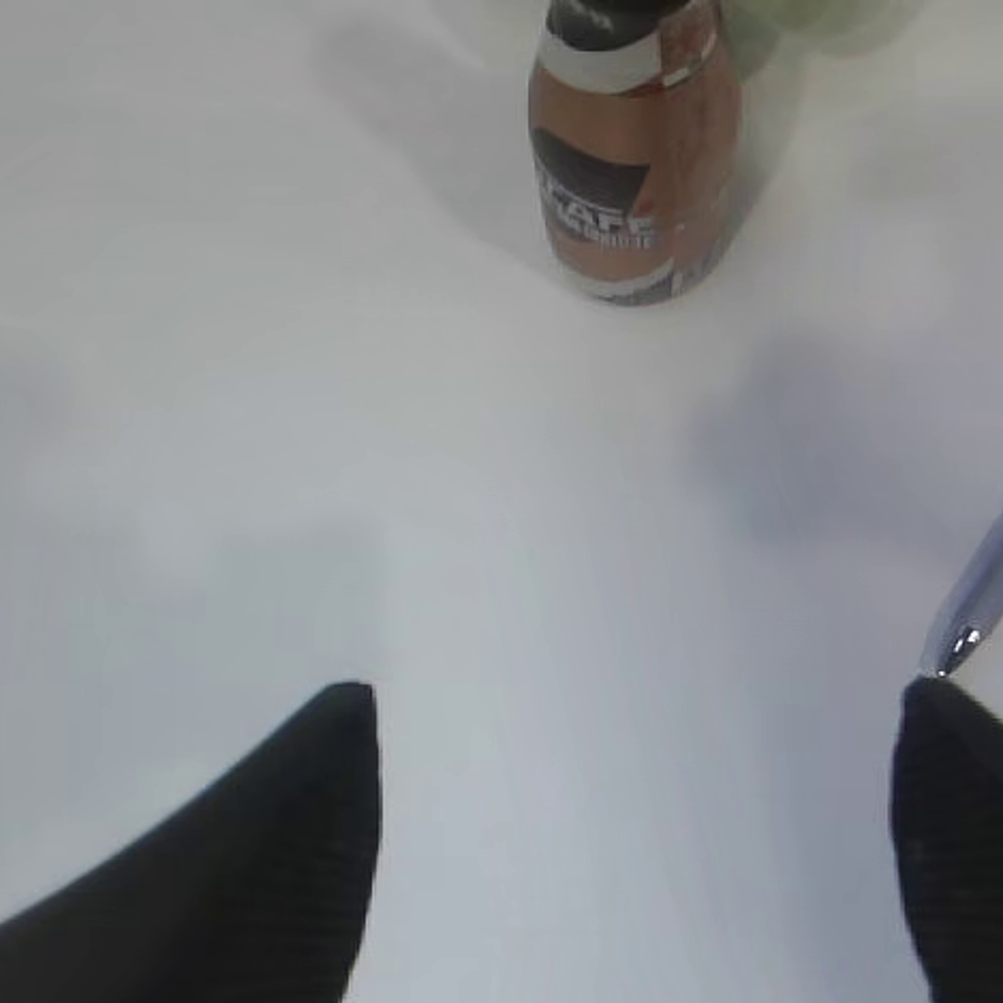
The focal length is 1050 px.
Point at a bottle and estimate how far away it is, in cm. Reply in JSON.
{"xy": [631, 84], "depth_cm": 24.2}
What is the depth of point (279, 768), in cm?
9.6
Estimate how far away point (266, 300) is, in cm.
35.0
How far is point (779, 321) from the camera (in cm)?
34.4
